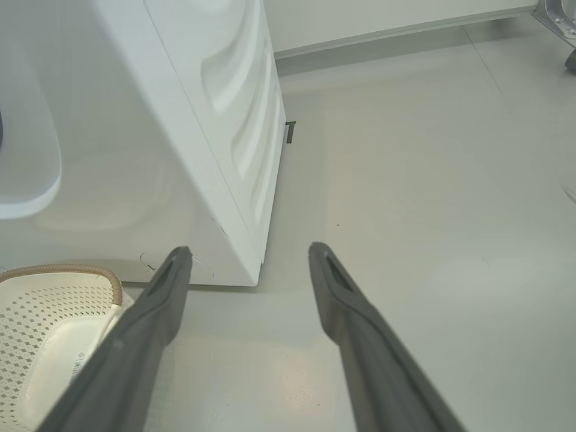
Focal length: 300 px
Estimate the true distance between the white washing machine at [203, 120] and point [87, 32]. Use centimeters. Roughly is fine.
approx. 12 cm
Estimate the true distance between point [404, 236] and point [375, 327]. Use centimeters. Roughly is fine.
approx. 42 cm
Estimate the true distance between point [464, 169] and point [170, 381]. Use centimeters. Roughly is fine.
approx. 57 cm
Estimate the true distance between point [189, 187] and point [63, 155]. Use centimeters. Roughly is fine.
approx. 11 cm
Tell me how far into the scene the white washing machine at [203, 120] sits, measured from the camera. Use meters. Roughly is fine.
approx. 0.27 m
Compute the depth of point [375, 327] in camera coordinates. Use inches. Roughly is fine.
approx. 3 in
